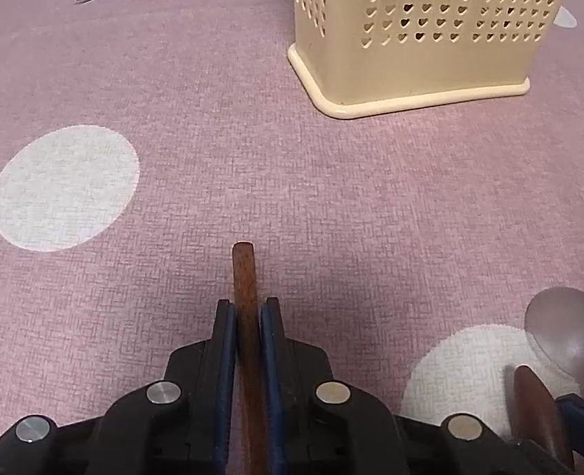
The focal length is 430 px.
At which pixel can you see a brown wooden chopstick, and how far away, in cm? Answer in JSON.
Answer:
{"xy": [245, 287], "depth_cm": 13.1}

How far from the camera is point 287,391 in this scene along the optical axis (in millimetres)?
82

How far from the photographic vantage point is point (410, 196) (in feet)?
0.53

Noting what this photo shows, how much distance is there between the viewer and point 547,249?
0.15 m

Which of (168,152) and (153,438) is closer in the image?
(153,438)

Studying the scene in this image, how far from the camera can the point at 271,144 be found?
0.17 metres

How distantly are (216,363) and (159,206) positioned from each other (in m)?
0.08

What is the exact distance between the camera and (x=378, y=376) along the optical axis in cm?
12.3

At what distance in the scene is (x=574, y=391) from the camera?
118 millimetres

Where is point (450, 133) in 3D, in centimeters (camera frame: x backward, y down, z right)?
(-18.2, -4.6, 7.4)

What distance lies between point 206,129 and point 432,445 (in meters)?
0.15

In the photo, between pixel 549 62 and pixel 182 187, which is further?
pixel 549 62

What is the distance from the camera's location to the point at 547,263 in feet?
0.48

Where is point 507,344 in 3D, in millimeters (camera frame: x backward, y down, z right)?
(-129, 37, 74)

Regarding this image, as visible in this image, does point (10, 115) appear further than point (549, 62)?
No

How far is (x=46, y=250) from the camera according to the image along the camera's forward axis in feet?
0.46

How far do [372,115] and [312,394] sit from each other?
0.458 ft

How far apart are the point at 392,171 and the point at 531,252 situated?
0.07m
